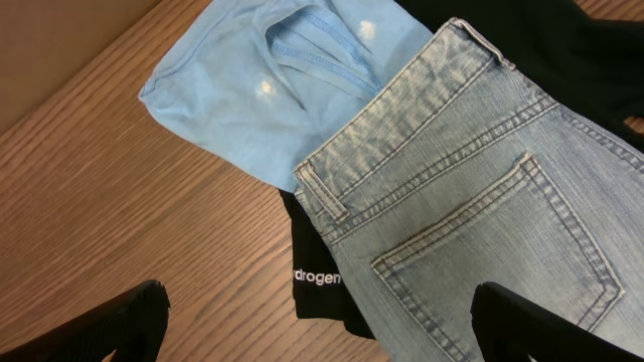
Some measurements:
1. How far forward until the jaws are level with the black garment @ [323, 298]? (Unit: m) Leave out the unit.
0.125
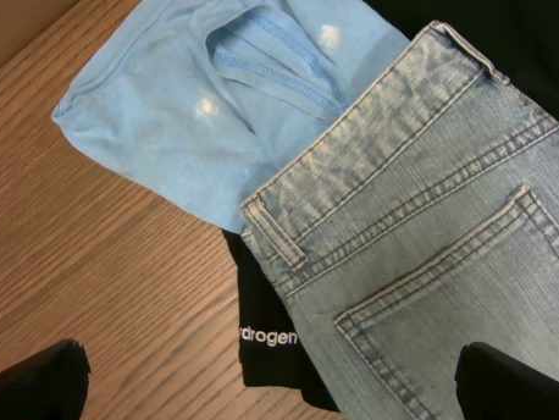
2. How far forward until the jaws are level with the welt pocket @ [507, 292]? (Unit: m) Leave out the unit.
0.111
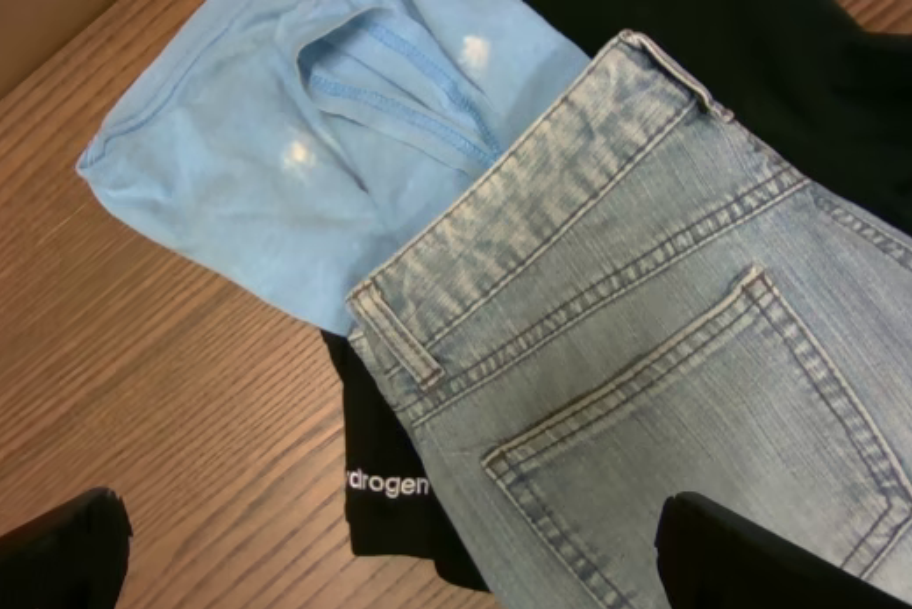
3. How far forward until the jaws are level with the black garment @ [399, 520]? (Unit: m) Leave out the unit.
0.125
